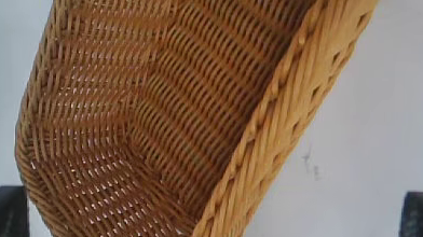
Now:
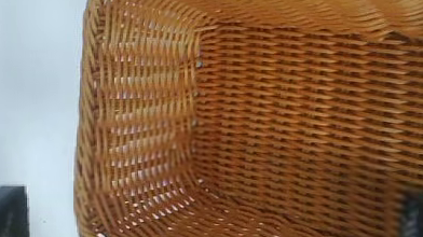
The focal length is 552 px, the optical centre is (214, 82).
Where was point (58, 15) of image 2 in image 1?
hidden
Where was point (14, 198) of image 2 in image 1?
on the gripper
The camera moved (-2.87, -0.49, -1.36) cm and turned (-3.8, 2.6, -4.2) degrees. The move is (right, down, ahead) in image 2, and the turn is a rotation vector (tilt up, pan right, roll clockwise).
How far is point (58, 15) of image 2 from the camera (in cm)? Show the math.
Match in image 1: hidden, so can't triangulate
Depth: about 53.5 cm
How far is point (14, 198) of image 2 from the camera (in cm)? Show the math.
Match in image 1: it moves with the camera, so can't triangulate
Depth: about 11.1 cm
